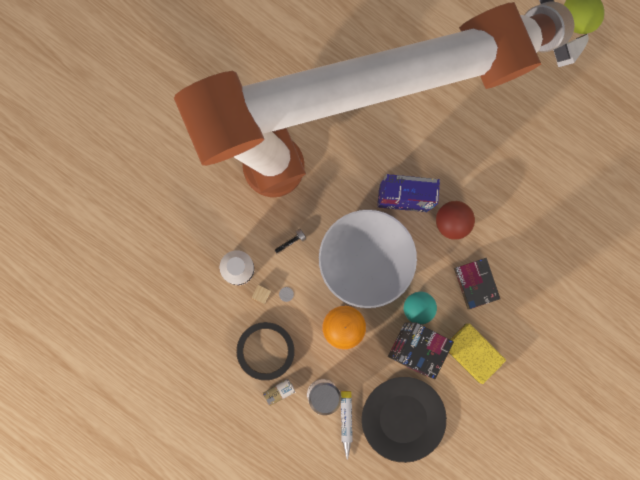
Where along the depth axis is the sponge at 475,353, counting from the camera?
~218 centimetres
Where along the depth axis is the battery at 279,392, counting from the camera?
~218 centimetres
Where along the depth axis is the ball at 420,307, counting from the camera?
~216 centimetres
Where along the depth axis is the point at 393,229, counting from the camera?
~219 centimetres
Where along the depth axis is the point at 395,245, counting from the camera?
~221 centimetres
